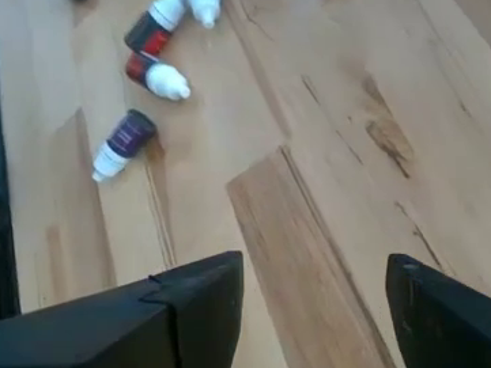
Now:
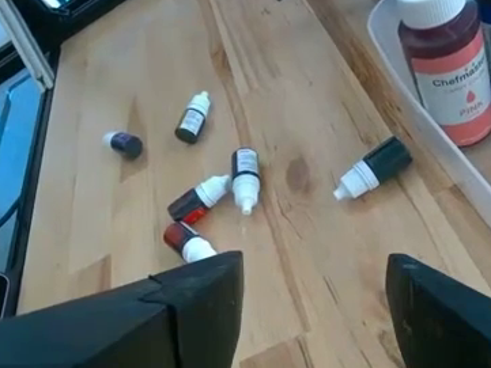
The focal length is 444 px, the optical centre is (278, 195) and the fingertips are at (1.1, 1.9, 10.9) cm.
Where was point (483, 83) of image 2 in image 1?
out of view
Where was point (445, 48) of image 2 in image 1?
out of view
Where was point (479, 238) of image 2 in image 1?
out of view
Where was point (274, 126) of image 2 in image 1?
out of view
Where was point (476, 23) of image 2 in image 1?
out of view
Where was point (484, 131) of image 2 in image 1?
out of view
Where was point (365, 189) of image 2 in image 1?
out of view
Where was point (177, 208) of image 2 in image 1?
[134, 37]
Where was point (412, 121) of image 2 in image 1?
out of view
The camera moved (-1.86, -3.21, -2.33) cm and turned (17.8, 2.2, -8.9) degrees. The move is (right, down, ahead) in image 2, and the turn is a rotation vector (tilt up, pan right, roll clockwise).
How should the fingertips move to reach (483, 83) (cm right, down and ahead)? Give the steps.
Match in image 1: out of view, so can't triangulate
Depth by eye ~ 21.3 cm
Right of the camera = (x - centre x) * depth / focal length = (483 - 278) * 21.3 / 444 = 9.8 cm
Down from the camera = (y - centre y) * depth / focal length = (83 - 195) * 21.3 / 444 = -5.4 cm
From the fingertips = (right, down, depth) - fingertips = (9.8, -5.4, 21.3) - (1.1, 1.9, 10.9) = (8.7, -7.3, 10.4) cm
Would the fingertips close on that exact spot? no
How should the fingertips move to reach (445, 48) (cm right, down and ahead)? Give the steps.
Match in image 1: out of view, so can't triangulate
Depth by eye ~ 19.2 cm
Right of the camera = (x - centre x) * depth / focal length = (445 - 278) * 19.2 / 444 = 7.2 cm
Down from the camera = (y - centre y) * depth / focal length = (48 - 195) * 19.2 / 444 = -6.4 cm
From the fingertips = (right, down, depth) - fingertips = (7.2, -6.4, 19.2) - (1.1, 1.9, 10.9) = (6.1, -8.3, 8.3) cm
Would the fingertips close on that exact spot? no
